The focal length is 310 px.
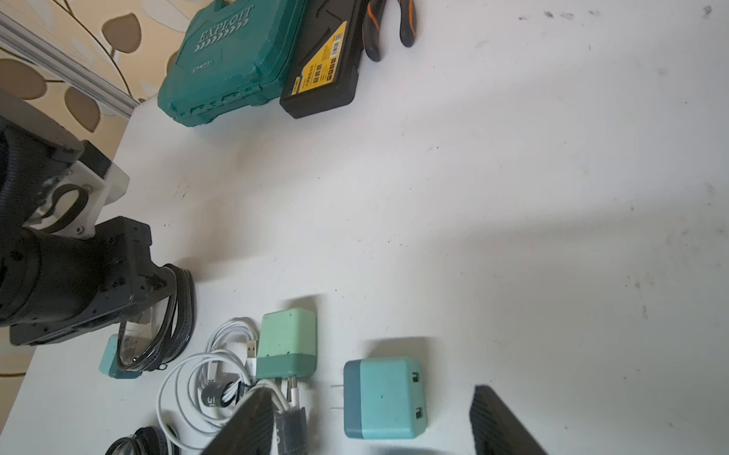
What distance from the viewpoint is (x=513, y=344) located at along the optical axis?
180 mm

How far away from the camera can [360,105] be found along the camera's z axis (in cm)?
32.3

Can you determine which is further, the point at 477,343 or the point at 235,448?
the point at 477,343

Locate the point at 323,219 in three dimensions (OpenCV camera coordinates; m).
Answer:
(-0.039, -0.007, 0.290)

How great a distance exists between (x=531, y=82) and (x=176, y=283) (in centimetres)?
37.1

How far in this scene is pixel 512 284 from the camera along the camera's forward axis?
0.192 m

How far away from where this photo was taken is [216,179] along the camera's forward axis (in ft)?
1.357

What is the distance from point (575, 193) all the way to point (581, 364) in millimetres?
96

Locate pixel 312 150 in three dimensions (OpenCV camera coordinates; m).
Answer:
(-0.056, -0.078, 0.336)

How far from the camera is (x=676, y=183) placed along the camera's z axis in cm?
17.0

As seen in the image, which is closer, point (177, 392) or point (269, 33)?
point (177, 392)

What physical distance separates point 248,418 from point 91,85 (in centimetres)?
86.7

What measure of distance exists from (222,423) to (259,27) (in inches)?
15.97

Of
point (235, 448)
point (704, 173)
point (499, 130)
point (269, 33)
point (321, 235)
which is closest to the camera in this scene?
point (235, 448)

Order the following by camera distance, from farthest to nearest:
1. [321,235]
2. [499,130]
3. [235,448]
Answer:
[321,235] → [499,130] → [235,448]

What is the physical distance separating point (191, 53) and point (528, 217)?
51.2 centimetres

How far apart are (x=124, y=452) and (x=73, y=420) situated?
0.616 ft

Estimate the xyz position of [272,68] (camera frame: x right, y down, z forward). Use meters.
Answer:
(-0.109, -0.175, 0.365)

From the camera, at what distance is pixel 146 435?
276 mm

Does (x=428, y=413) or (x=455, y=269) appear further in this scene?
(x=455, y=269)

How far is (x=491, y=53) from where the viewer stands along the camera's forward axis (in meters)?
0.264

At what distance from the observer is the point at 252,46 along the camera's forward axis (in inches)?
14.45

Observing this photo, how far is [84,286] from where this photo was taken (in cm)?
23.3
